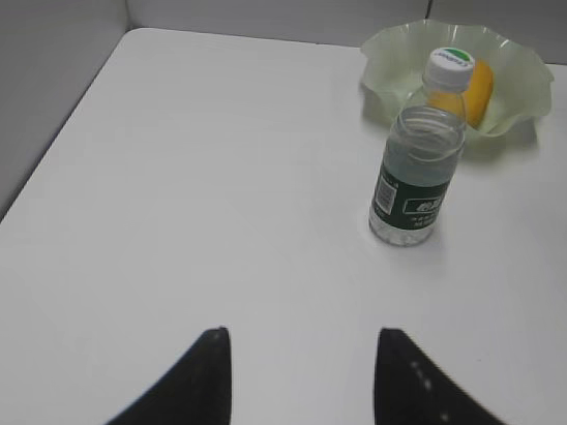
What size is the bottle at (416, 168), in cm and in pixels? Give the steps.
True span ≈ 17.1 cm
Edge pixels: (391, 243), (457, 48)
Span in the image = √((457 − 391)² + (243 − 48)²) = 206 px
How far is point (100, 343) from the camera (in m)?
0.380
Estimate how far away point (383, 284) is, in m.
0.427
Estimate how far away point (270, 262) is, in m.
0.438
